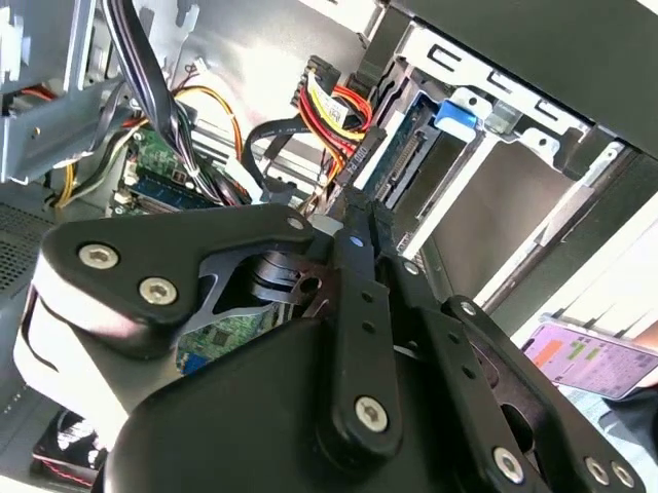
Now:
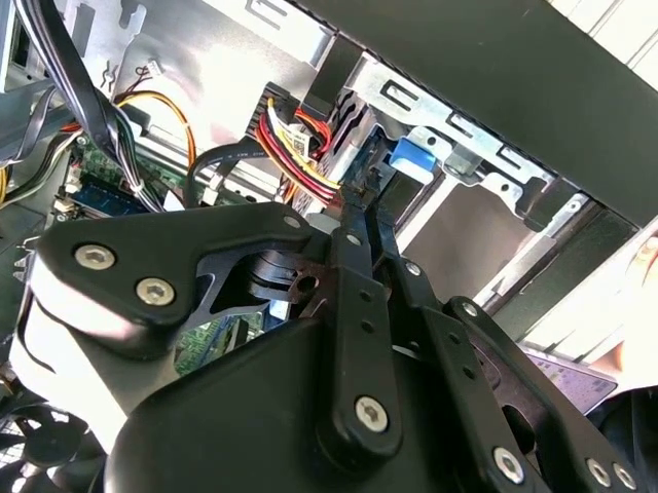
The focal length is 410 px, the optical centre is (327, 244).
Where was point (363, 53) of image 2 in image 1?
[411, 21]
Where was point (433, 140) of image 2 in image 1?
[474, 100]
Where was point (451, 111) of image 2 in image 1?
[492, 69]
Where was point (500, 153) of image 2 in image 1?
[538, 106]
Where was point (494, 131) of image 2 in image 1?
[532, 85]
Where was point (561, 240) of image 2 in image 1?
[599, 188]
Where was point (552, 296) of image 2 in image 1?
[593, 243]
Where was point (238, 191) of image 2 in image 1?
[279, 177]
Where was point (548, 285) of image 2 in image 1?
[588, 232]
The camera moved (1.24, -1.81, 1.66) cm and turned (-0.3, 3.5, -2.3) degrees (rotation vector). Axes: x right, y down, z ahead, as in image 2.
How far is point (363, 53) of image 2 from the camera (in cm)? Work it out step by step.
Match in image 1: (411, 21)
Lens distortion: small
Corrected for the turn = (411, 21) rotated by (0.3, -3.5, 2.3) degrees = (394, 24)
Disparity in x = 394 − 363 = 31 px
Pixels from centre = 394 − 327 = 67 px
Depth = (focal length × move right − pixels from centre × move ahead) / disparity = (410 × 1.24 − 67 × 1.66) / 31 = (508.4 − 111.22) / 31 = 397.18 / 31 = 12.8 cm
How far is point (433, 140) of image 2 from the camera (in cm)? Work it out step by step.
Match in image 1: (474, 100)
Lens distortion: small
Corrected for the turn = (474, 100) rotated by (0.3, -3.5, 2.3) degrees = (452, 106)
Disparity in y = 106 − 140 = -34 px
Pixels from centre = 106 − 244 = -138 px
Depth = (focal length × move down − pixels from centre × move ahead) / disparity = (410 × (-1.81) − (-138) × 1.66) / (-34) = (-742.1 − (-229.08)) / (-34) = -513.02 / (-34) = 15.1 cm
